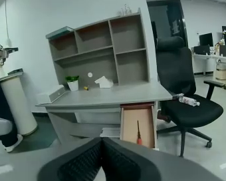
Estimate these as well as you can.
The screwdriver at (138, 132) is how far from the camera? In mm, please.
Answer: 579 millimeters.
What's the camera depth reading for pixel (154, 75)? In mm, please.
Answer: 915 millimeters.
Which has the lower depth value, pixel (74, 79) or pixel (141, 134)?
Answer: Pixel (141, 134).
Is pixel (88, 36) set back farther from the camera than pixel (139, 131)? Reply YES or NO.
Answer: YES.
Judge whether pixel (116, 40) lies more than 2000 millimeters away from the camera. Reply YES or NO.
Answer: NO.
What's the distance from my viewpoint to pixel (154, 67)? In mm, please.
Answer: 891 millimeters.
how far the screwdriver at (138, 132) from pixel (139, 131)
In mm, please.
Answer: 6 millimeters.
